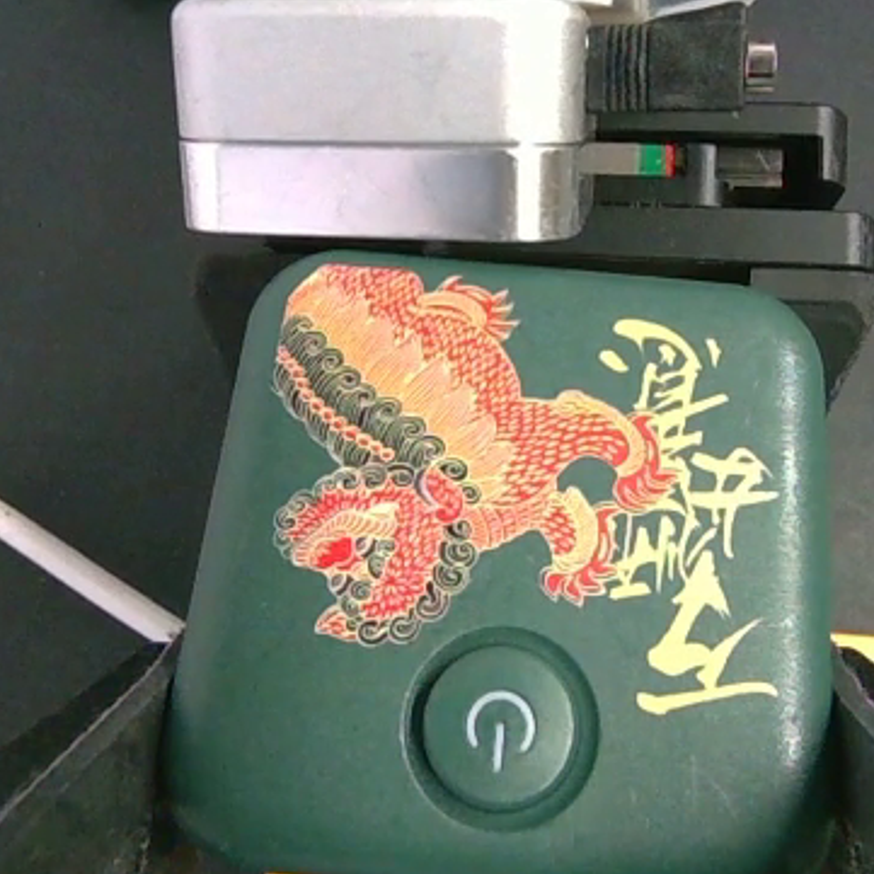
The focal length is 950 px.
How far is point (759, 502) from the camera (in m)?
0.09
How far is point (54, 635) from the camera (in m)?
0.23
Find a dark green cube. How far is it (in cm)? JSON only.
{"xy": [509, 630], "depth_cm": 8.1}
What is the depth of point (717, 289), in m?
0.09
